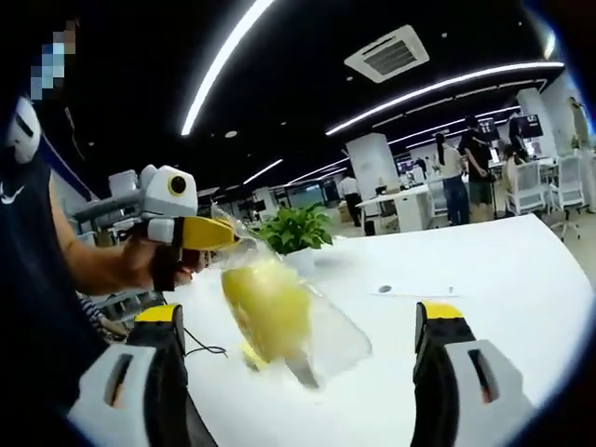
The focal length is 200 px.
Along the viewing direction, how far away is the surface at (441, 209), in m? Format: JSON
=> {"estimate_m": 2.416}
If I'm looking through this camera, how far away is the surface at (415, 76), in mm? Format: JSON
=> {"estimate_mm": 2093}
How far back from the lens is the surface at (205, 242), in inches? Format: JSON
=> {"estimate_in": 5.4}
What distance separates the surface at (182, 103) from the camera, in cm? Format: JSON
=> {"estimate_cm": 195.0}
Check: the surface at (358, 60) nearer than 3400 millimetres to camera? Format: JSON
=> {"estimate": true}
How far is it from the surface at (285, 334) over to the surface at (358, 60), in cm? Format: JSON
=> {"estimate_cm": 236.7}
